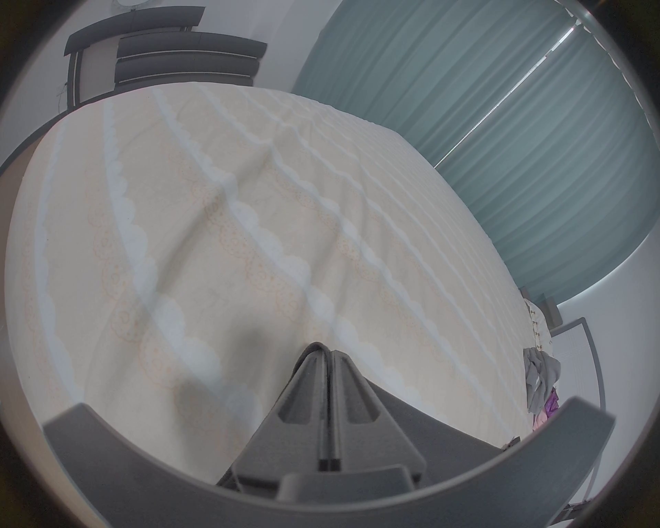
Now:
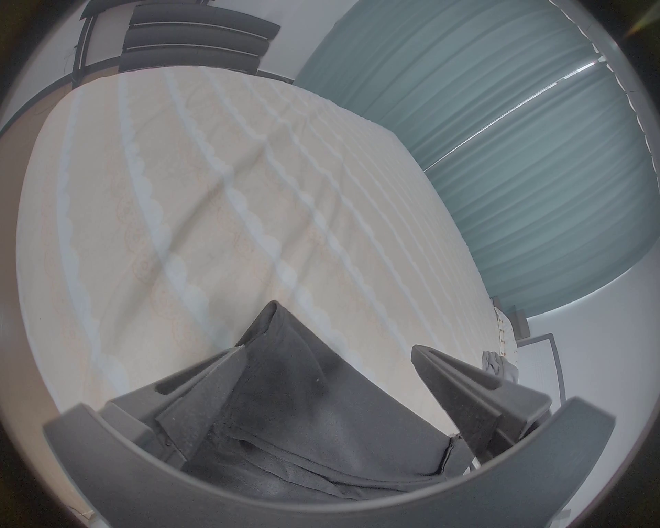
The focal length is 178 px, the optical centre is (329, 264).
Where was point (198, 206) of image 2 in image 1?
[194, 228]
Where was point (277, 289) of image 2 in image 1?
[310, 327]
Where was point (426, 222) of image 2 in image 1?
[450, 219]
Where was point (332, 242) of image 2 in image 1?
[367, 255]
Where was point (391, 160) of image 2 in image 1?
[403, 158]
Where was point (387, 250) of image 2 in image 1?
[425, 255]
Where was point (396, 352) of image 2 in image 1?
[452, 374]
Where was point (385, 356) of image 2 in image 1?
[443, 382]
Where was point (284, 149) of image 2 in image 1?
[294, 153]
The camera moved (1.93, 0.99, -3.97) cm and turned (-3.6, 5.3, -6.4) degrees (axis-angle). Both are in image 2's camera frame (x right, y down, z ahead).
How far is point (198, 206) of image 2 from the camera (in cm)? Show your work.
Match in image 1: (194, 228)
Lens distortion: too large to triangulate
Depth ≈ 12.2 cm
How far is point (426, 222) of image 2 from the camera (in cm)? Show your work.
Match in image 1: (450, 219)
Lens distortion: too large to triangulate
Depth ≈ 50.3 cm
